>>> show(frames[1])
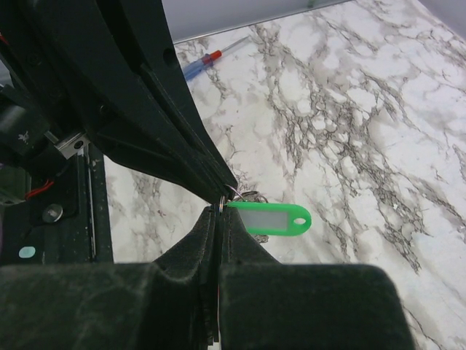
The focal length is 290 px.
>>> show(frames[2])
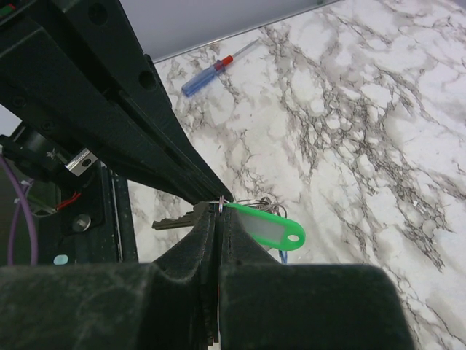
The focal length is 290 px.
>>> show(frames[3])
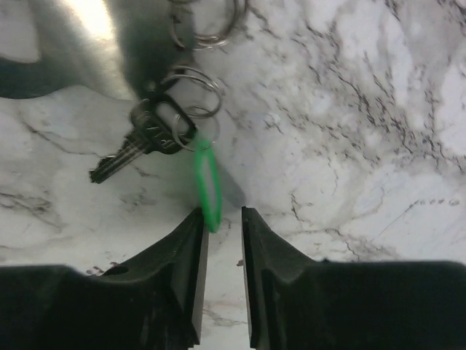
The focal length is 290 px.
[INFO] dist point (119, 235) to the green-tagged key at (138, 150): 0.056 m
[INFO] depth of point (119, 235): 0.149 m
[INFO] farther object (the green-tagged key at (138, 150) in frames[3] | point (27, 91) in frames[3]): the green-tagged key at (138, 150) in frames[3]
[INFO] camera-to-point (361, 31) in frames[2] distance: 0.564 m
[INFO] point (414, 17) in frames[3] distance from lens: 0.109 m
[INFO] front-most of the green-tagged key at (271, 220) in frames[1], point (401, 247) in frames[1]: the green-tagged key at (271, 220) in frames[1]
